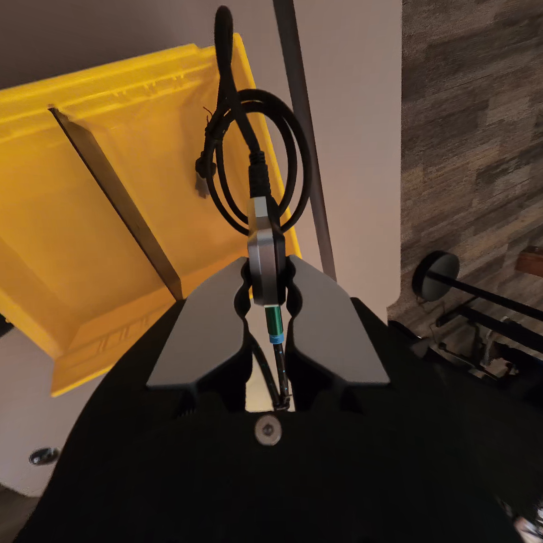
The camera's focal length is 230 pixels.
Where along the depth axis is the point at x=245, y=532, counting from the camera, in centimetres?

Roughly 3.8 cm.

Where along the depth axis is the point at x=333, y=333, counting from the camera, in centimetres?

Roughly 7.9 cm.

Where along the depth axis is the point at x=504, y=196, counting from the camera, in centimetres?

Roughly 168.8 cm.

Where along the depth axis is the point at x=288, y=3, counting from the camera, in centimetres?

Roughly 25.2 cm.

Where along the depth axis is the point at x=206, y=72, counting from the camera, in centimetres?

Roughly 19.5 cm.

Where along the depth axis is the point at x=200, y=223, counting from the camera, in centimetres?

Roughly 30.2 cm.

